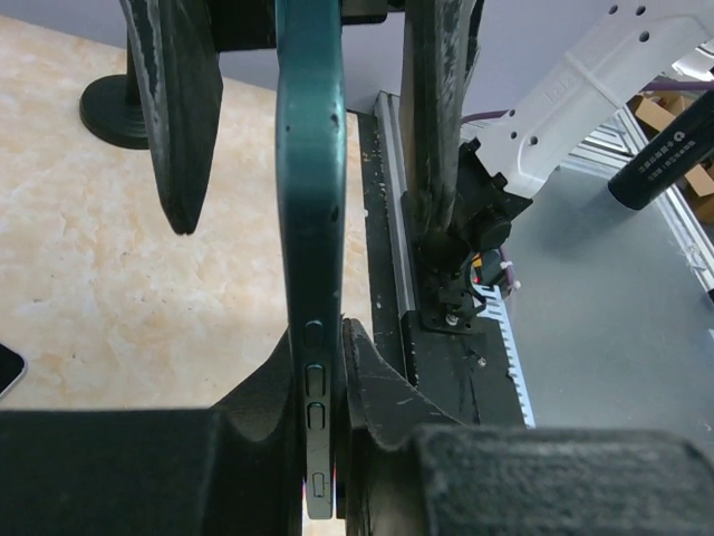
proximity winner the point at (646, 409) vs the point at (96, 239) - the point at (96, 239)
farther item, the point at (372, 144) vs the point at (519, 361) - the point at (372, 144)
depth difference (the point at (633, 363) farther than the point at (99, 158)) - 11.7 cm
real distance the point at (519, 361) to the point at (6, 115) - 60.3 cm
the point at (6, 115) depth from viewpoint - 47.2 cm
